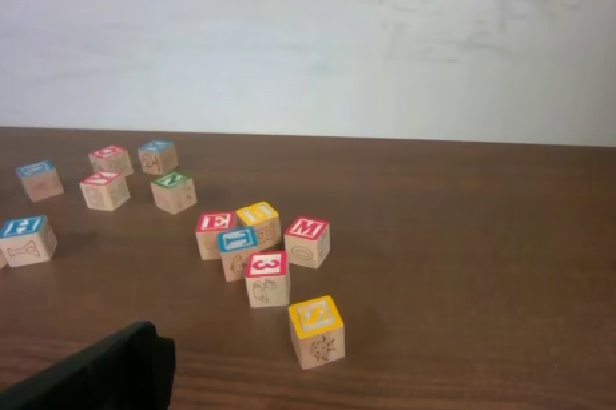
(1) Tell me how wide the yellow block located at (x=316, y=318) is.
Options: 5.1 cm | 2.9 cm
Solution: 2.9 cm
